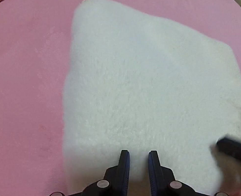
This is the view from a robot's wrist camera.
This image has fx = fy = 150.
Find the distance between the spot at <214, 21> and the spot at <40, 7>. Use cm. 45.3
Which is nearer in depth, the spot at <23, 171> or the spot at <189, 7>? spot at <23, 171>
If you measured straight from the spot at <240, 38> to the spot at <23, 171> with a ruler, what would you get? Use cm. 57.7
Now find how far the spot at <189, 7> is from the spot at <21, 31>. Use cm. 41.6
